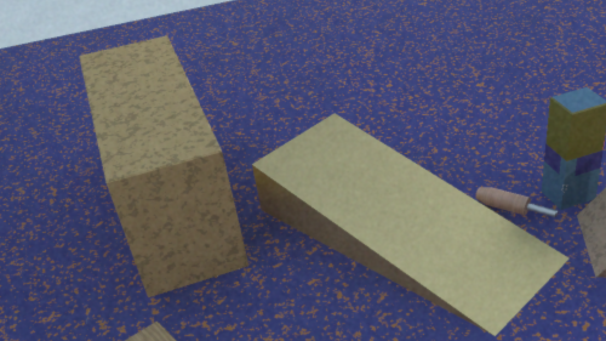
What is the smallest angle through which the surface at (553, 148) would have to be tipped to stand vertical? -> 0 degrees
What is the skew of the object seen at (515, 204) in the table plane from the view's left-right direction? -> 34 degrees
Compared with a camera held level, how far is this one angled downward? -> 34 degrees
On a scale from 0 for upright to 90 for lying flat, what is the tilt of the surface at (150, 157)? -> 90 degrees
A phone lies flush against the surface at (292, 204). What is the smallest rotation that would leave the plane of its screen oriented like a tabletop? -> 90 degrees
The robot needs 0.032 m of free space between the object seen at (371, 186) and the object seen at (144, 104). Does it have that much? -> No
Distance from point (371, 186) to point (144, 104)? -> 0.137 m
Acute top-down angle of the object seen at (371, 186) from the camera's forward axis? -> 40 degrees
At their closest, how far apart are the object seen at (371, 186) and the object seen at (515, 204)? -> 0.010 m
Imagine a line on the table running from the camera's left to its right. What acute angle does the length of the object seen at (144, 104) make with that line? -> 72 degrees
